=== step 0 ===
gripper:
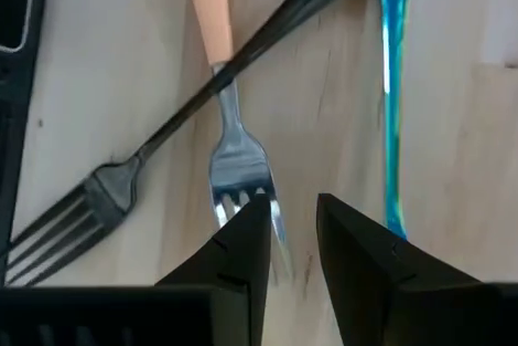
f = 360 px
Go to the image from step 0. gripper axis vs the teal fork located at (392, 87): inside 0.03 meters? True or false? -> False.
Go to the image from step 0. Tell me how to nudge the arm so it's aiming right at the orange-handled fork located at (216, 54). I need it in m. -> 0.031 meters to the left; 0.041 meters up.
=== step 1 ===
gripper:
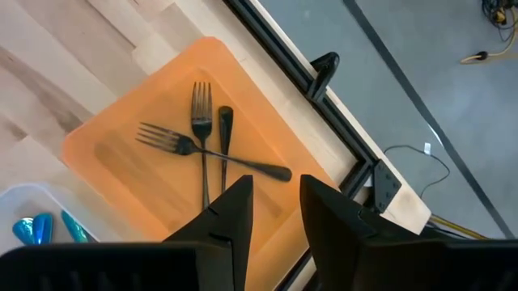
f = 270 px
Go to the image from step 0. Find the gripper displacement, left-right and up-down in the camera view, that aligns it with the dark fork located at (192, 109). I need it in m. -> 0.042 meters to the left; 0.019 meters up.
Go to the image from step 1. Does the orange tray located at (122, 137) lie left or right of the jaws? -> Left.
